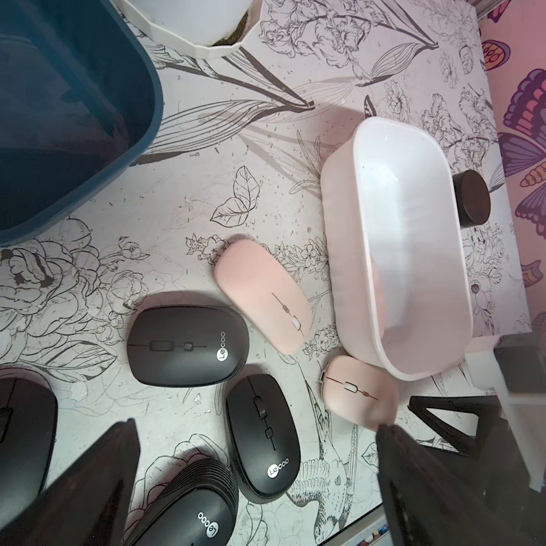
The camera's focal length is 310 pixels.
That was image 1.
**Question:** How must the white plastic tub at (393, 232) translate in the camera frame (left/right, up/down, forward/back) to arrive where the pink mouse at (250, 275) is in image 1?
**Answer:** left 180 mm, down 50 mm and back 123 mm

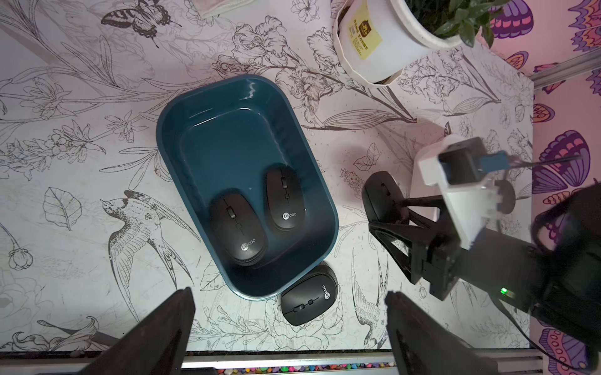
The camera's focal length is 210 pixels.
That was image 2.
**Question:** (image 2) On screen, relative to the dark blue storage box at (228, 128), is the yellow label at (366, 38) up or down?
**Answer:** up

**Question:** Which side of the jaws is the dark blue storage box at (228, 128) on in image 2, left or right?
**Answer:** left

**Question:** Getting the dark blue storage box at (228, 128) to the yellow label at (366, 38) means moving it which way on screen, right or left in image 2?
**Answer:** right

